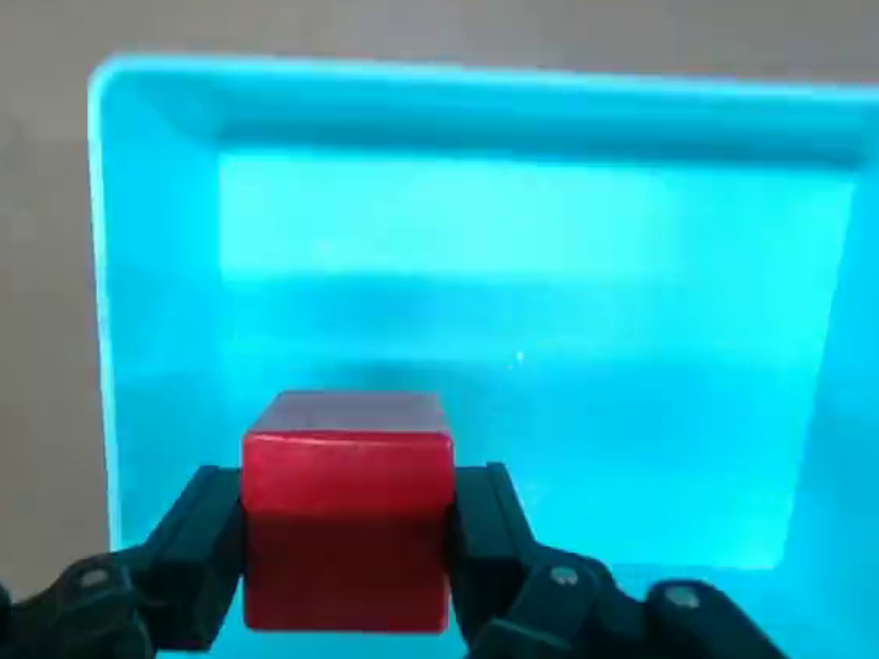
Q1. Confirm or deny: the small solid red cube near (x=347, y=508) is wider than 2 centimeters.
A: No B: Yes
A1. B

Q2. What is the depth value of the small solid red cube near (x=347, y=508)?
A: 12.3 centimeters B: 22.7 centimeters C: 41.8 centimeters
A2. A

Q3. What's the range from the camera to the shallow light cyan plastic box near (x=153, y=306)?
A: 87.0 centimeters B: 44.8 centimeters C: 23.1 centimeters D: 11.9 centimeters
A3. C

